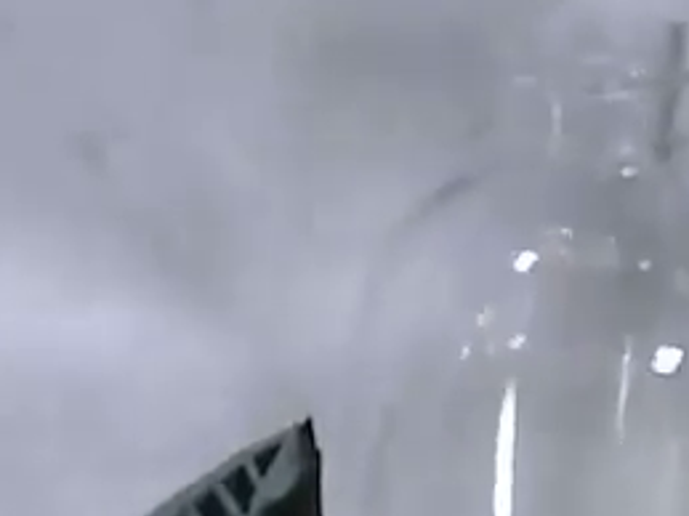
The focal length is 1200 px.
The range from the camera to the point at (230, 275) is 14.6 cm.
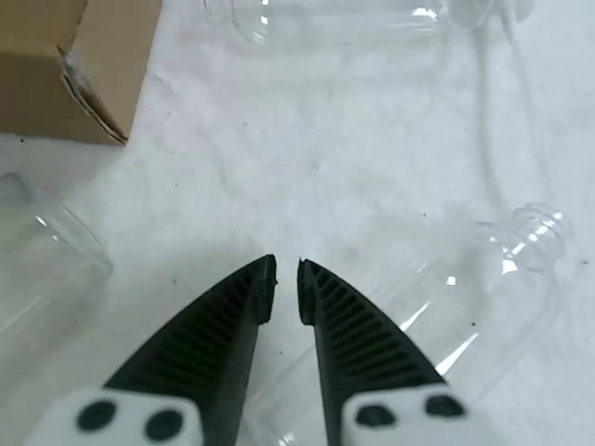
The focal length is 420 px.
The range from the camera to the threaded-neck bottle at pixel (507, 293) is 18.0 cm.
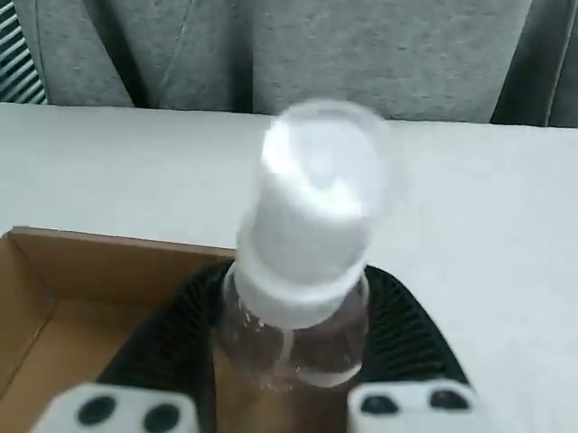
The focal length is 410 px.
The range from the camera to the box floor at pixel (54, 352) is 19.7 cm.
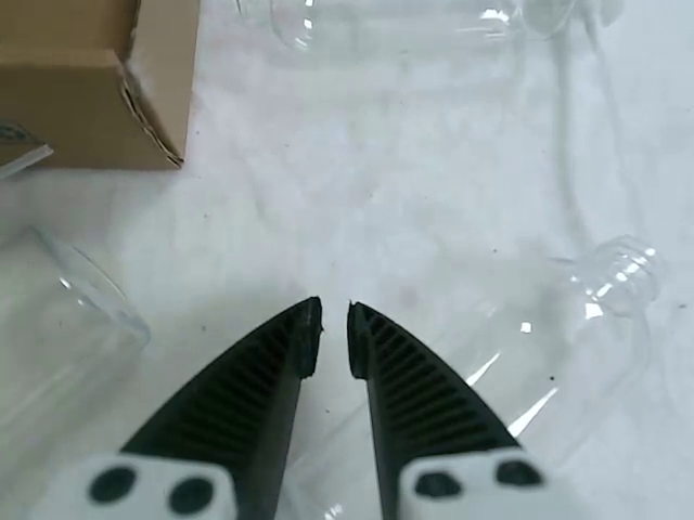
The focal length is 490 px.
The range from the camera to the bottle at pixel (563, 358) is 19.0 cm.
